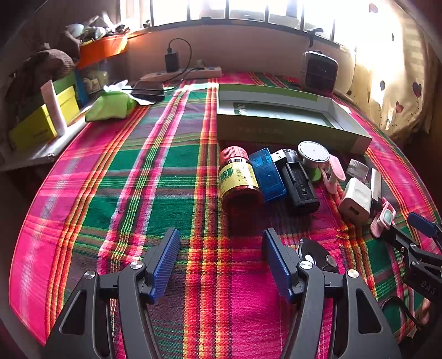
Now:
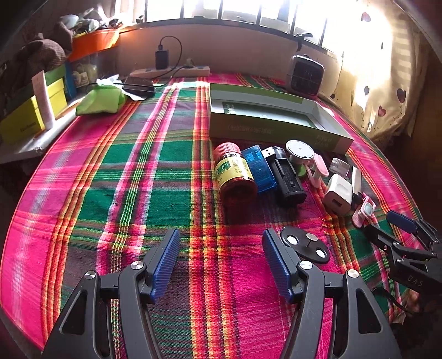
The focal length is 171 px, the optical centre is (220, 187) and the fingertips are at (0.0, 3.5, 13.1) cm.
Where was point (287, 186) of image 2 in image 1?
[298, 194]
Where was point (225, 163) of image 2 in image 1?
[228, 170]
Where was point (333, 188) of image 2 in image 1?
[350, 194]
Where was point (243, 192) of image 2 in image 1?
[248, 201]
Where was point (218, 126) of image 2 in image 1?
[226, 128]
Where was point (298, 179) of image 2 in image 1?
[311, 185]
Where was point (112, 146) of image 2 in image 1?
[119, 152]
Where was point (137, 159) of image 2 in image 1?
[142, 166]
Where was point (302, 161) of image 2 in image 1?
[316, 164]
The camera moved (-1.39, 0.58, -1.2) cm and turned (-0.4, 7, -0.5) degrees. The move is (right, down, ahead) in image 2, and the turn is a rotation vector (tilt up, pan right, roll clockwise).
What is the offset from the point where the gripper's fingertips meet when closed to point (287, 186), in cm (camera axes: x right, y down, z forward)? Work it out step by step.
In image 1: (298, 194)
Lens distortion: too large to triangulate
Depth ≈ 14.8 cm
Right of the camera ≈ 6.2 cm
Down from the camera ≈ -0.1 cm
From the fingertips = (right, down, depth) − fingertips = (6.2, -0.1, 14.8) − (0.0, 3.5, 13.1) = (6.2, -3.6, 1.7) cm
Between the fingers? no
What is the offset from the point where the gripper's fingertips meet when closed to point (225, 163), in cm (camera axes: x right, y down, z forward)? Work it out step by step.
In image 1: (228, 170)
Lens distortion: small
With the camera's turn undone = (228, 170) rotated by (0.4, -7, 0.5) degrees = (207, 169)
Parallax in x = 207 − 225 = -18 px
Pixels from centre = 207 − 220 = -13 px
Depth = (focal length × move right − pixels from centre × move ahead) ÷ parallax = (171 × (-1.39) − (-13) × (-1.2)) ÷ (-18) = (-237.69 − 15.6) ÷ (-18) = -253.29 ÷ (-18) = 14.1 cm
Right of the camera = (x − centre x) × depth ÷ focal length = (225 − 220) × 14.1 ÷ 171 = 0.4 cm
Down from the camera = (y − centre y) × depth ÷ focal length = (163 − 187) × 14.1 ÷ 171 = -2.0 cm
From the fingertips = (right, down, depth) − fingertips = (0.4, -2.0, 14.1) − (0.0, 3.5, 13.1) = (0.4, -5.5, 1.0) cm
Between the fingers? no
